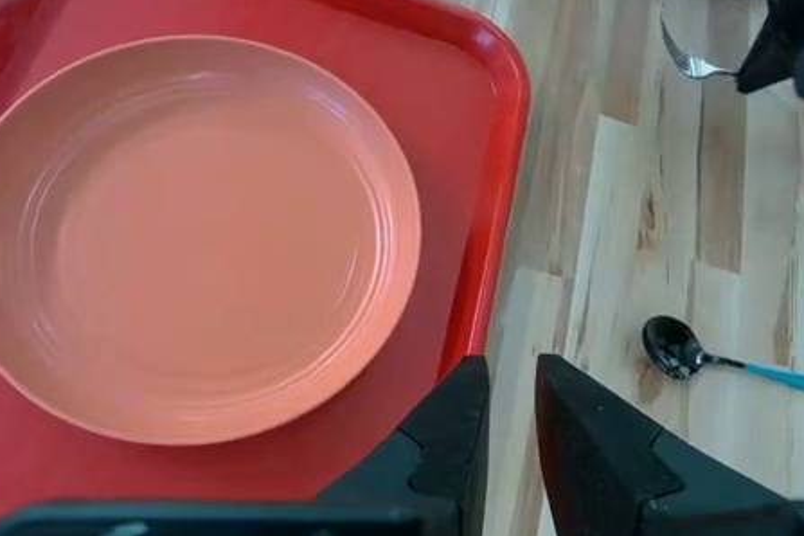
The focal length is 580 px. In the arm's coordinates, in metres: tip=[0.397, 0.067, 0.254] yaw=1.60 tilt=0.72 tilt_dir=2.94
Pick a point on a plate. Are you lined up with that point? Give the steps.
Plate: at (186, 222)
Spot straight below the gripper: (399, 461)
Offset right in the picture ≈ -0.140 m
Offset up in the picture ≈ 0.141 m
Picture right, in the arm's axes = (cos(yaw), sin(yaw)) = (cos(1.60), sin(1.60)) = (-0.029, 1.000)
Picture up, in the arm's axes = (-sin(yaw), cos(yaw)) = (-1.000, -0.029)
Move = offset right × picture right + offset up × picture up = -0.140 × (-0.029, 1.000) + 0.141 × (-1.000, -0.029) = (-0.137, -0.144) m
Goal = tip + move = (0.397, 0.067) + (-0.137, -0.144) = (0.260, -0.077) m
Distance to move = √((-0.137)² + (-0.144)²) = 0.199 m
Lined up (within 0.02 m)? 0.199 ≥ 0.02, so no
